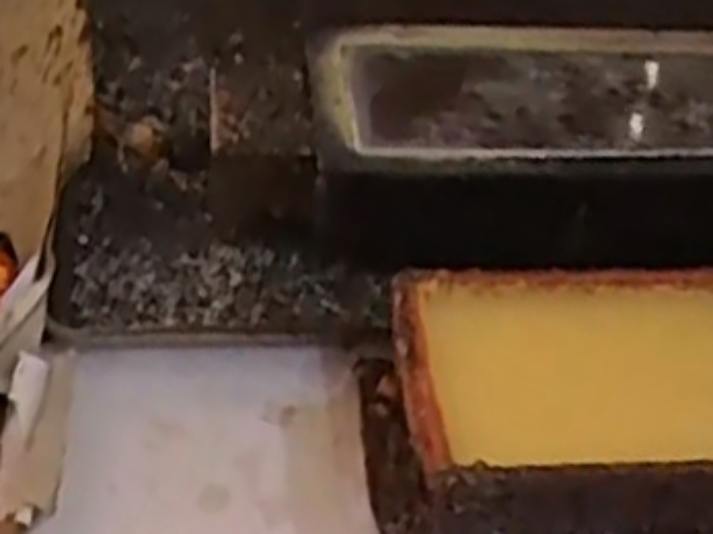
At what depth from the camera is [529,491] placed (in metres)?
0.579

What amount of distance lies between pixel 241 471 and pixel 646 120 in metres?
0.311

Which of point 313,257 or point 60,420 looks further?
point 313,257

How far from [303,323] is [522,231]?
13.8cm

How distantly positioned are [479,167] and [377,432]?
15.8cm

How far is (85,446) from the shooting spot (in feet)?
2.037

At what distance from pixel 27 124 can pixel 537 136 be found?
0.318 m

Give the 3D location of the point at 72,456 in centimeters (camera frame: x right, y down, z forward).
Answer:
(-13.5, 9.1, 61.3)

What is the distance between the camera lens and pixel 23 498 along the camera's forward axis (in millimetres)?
590

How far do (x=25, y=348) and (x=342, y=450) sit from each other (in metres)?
0.166

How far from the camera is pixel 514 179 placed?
0.706 metres

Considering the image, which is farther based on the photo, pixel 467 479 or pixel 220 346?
pixel 220 346

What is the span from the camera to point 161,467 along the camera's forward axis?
2.078ft

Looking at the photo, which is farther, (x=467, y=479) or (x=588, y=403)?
(x=588, y=403)

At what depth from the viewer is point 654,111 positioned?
74.9 cm

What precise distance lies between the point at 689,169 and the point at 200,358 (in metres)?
0.294

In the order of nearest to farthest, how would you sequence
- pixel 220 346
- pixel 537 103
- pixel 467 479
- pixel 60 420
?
pixel 467 479 < pixel 60 420 < pixel 220 346 < pixel 537 103

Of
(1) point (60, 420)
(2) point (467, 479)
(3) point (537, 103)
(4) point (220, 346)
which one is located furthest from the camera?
(3) point (537, 103)

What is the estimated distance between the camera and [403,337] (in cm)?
61.8

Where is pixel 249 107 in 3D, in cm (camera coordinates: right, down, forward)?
(-6.2, -9.3, 74.9)

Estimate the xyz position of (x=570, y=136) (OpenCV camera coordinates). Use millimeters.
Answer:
(121, -74, 731)

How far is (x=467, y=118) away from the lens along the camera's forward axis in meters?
0.742

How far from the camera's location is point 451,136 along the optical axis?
2.398 ft
